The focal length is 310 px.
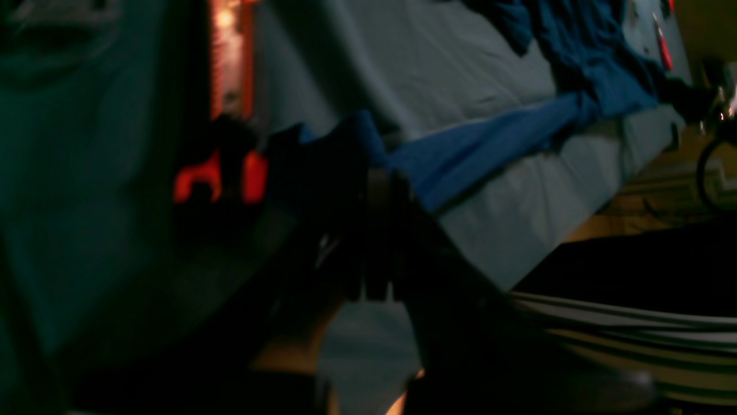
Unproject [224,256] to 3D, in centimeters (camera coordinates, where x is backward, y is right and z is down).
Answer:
(-16.6, -8.0, 2.4)

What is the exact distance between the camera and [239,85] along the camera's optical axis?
159 mm

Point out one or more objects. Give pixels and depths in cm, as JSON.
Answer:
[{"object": "table", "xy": [449, 69], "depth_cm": 28.1}, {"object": "t-shirt", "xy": [489, 144], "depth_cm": 29.8}]

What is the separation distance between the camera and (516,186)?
327mm

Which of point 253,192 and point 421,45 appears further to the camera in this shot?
point 421,45

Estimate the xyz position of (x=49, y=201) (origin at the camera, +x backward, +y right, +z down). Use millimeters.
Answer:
(-129, -136, -4)

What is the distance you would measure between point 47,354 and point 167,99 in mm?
123

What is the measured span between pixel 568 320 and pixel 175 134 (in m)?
0.420

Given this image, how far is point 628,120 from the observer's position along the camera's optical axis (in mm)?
526

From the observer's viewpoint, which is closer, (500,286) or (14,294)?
(14,294)

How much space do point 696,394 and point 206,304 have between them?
16.38 inches

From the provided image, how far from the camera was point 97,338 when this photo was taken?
0.442 feet

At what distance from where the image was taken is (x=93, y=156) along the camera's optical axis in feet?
0.454

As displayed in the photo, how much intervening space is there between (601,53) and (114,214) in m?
0.594

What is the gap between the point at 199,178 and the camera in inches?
6.31

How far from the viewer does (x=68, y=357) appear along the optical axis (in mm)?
129

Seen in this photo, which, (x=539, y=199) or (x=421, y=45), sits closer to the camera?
(x=421, y=45)

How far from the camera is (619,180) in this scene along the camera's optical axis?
48.6 centimetres
